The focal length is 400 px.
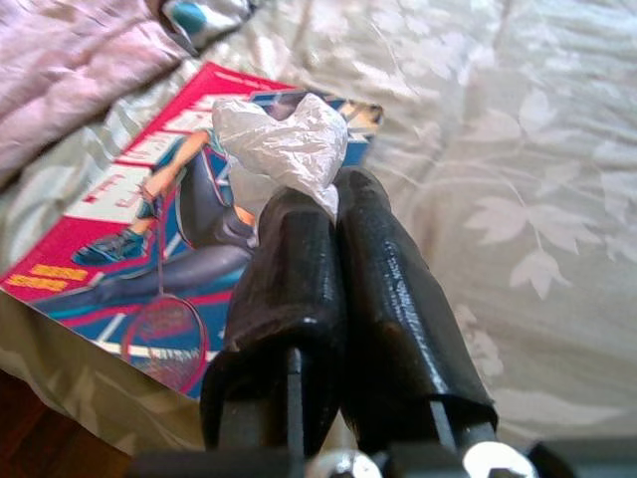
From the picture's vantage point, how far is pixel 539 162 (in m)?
0.265

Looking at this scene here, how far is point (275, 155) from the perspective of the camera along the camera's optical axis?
0.085m

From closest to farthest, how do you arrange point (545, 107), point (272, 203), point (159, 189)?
point (272, 203), point (159, 189), point (545, 107)

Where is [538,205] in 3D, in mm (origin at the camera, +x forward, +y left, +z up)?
(246, -140, 18)

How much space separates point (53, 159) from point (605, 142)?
375 millimetres

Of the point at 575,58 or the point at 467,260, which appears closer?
the point at 467,260

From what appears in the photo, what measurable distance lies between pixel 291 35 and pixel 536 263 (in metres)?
0.264

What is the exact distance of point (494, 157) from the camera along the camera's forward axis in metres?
0.268

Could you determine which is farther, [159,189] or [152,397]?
[159,189]

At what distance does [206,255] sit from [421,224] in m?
0.126

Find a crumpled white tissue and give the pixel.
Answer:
(282,144)

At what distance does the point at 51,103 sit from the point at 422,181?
257 millimetres

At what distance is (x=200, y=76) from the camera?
0.300 meters

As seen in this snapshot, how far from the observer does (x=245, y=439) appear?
0.062 metres

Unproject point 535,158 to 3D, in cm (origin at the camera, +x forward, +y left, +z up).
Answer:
(26.7, -15.0, 5.1)

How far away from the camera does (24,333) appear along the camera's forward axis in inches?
8.69

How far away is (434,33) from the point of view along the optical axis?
1.124 feet

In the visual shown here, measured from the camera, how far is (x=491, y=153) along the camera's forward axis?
0.270 metres
